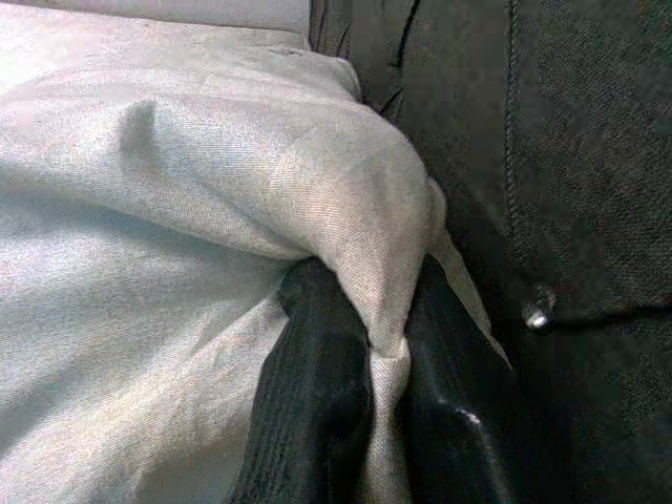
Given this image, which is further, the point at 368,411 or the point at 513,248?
the point at 513,248

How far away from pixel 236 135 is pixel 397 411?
5.5cm

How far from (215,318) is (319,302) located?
3.8cm

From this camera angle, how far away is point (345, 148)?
2.98 inches

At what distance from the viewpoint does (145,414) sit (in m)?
0.08

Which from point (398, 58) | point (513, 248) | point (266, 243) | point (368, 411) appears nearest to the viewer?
point (368, 411)

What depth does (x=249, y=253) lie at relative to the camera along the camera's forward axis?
93 millimetres

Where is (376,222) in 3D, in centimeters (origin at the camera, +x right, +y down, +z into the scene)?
(0.6, -0.4, 7.0)

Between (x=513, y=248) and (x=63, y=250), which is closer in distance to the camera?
(x=63, y=250)

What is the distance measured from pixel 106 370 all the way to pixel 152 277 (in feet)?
0.07

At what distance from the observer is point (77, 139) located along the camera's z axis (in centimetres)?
8.6

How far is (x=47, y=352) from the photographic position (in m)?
0.09

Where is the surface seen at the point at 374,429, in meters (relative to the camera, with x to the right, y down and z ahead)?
(0.005, 0.026, 0.061)

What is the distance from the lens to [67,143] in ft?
0.28

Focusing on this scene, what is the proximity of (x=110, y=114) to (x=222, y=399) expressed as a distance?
0.200ft

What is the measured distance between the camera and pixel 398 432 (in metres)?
0.06

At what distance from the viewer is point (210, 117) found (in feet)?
0.27

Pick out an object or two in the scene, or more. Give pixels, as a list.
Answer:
- stud (538,311)
